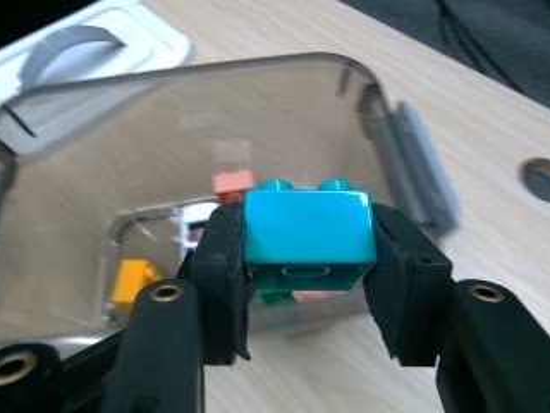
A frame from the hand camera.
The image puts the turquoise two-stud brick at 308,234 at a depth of 88 millimetres.
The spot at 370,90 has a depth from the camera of 225 millimetres.
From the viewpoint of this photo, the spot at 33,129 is 235 millimetres away.
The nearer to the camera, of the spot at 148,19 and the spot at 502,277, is the spot at 502,277.
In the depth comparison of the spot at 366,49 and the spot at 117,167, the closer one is the spot at 117,167.
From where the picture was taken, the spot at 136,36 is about 438 millimetres away.
